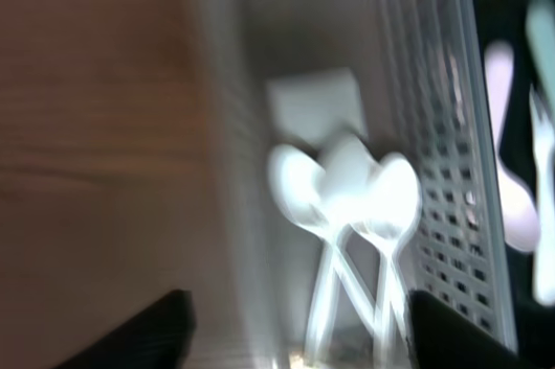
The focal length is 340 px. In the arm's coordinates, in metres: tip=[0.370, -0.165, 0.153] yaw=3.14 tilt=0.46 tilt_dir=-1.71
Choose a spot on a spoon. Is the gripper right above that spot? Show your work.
Spoon: pixel (393, 202)
Spot straight below the gripper: (281, 233)
Gap right in the picture ≈ 0.085 m
Gap up in the picture ≈ 0.025 m
Picture right, in the arm's axes = (cos(yaw), sin(yaw)) = (cos(3.14), sin(3.14)) = (-1.000, 0.002)
Picture up, in the arm's axes = (-sin(yaw), cos(yaw)) = (-0.002, -1.000)
Move = gap right × picture right + gap up × picture up = 0.085 × (-1.000, 0.002) + 0.025 × (-0.002, -1.000) = (-0.085, -0.025) m
Target = tip + move = (0.370, -0.165) + (-0.085, -0.025) = (0.285, -0.190) m
Distance to move = √((-0.085)² + (-0.025)²) = 0.089 m
Lined up (within 0.02 m)? 0.089 ≥ 0.02, so no
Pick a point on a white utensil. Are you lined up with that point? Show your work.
White utensil: pixel (518, 210)
Spot straight below the gripper: (281, 233)
Gap right in the picture ≈ 0.178 m
Gap up in the picture ≈ 0.020 m
Picture right, in the arm's axes = (cos(yaw), sin(yaw)) = (cos(3.14), sin(3.14)) = (-1.000, 0.002)
Picture up, in the arm's axes = (-sin(yaw), cos(yaw)) = (-0.002, -1.000)
Move = gap right × picture right + gap up × picture up = 0.178 × (-1.000, 0.002) + 0.020 × (-0.002, -1.000) = (-0.178, -0.020) m
Target = tip + move = (0.370, -0.165) + (-0.178, -0.020) = (0.192, -0.185) m
Distance to move = √((-0.178)² + (-0.020)²) = 0.179 m
Lined up (within 0.02 m)? 0.179 ≥ 0.02, so no
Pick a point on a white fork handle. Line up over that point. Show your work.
White fork handle: pixel (545, 35)
Spot straight below the gripper: (281, 233)
Gap right in the picture ≈ 0.191 m
Gap up in the picture ≈ 0.149 m
Picture right, in the arm's axes = (cos(yaw), sin(yaw)) = (cos(3.14), sin(3.14)) = (-1.000, 0.002)
Picture up, in the arm's axes = (-sin(yaw), cos(yaw)) = (-0.002, -1.000)
Move = gap right × picture right + gap up × picture up = 0.191 × (-1.000, 0.002) + 0.149 × (-0.002, -1.000) = (-0.191, -0.149) m
Target = tip + move = (0.370, -0.165) + (-0.191, -0.149) = (0.179, -0.314) m
Distance to move = √((-0.191)² + (-0.149)²) = 0.242 m
Lined up already (within 0.02 m)? 0.242 ≥ 0.02, so no
